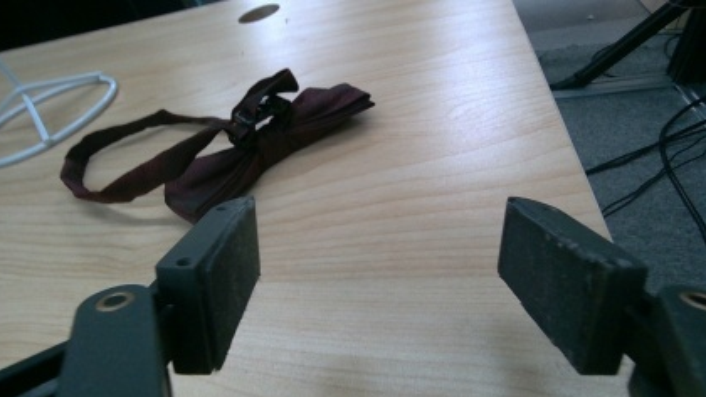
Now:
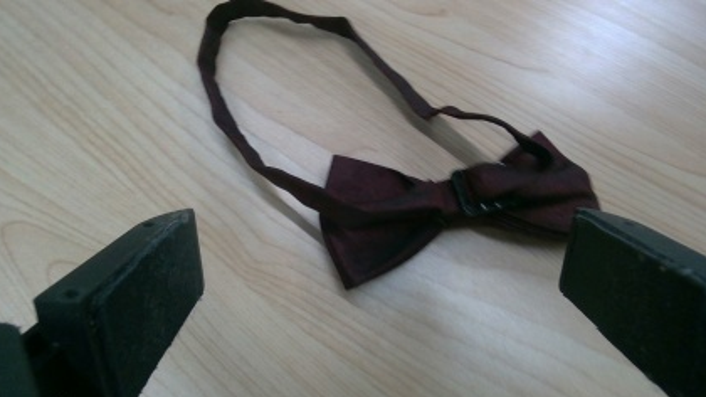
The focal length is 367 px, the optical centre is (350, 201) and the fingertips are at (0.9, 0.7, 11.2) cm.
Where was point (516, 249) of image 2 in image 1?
[329, 149]
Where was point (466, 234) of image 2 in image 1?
[288, 161]
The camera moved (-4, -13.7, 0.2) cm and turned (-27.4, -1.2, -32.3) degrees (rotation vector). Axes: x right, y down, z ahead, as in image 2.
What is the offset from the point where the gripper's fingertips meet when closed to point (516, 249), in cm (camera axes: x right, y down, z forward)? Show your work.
Same point in image 1: (329, 149)
Lens distortion: small
Without the rotation = (329, 149) rotated by (27.4, 1.2, 32.3) degrees = (427, -51)
Parallax in y = -51 - 249 = -300 px
Pixels from centre = -51 - 201 = -252 px
Depth = (focal length * move down - pixels from centre * move ahead) / parallax = (367 * (-13.7) - (-252) * 0.2) / (-300) = (-5027.9 - (-50.4)) / (-300) = -4977.5 / (-300) = 16.6 cm
Right of the camera = (x - centre x) * depth / focal length = (516 - 350) * 16.6 / 367 = 7.5 cm
Down from the camera = (y - centre y) * depth / focal length = (249 - 201) * 16.6 / 367 = 2.2 cm
Offset = (right, down, depth) - fingertips = (7.5, 2.2, 16.6) - (0.9, 0.7, 11.2) = (6.6, 1.5, 5.4) cm
Would closing now pinch that exact spot? no
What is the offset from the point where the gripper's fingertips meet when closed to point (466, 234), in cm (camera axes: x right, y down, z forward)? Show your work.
Same point in image 1: (288, 161)
Lens distortion: small
Without the rotation = (288, 161) rotated by (27.4, 1.2, 32.3) degrees = (377, -66)
Parallax in y = -66 - 234 = -300 px
Pixels from centre = -66 - 201 = -267 px
Depth = (focal length * move down - pixels from centre * move ahead) / parallax = (367 * (-13.7) - (-267) * 0.2) / (-300) = (-5027.9 - (-53.4)) / (-300) = -4974.5 / (-300) = 16.6 cm
Right of the camera = (x - centre x) * depth / focal length = (466 - 350) * 16.6 / 367 = 5.2 cm
Down from the camera = (y - centre y) * depth / focal length = (234 - 201) * 16.6 / 367 = 1.5 cm
Offset = (right, down, depth) - fingertips = (5.2, 1.5, 16.6) - (0.9, 0.7, 11.2) = (4.3, 0.8, 5.4) cm
Would closing now pinch that exact spot? no
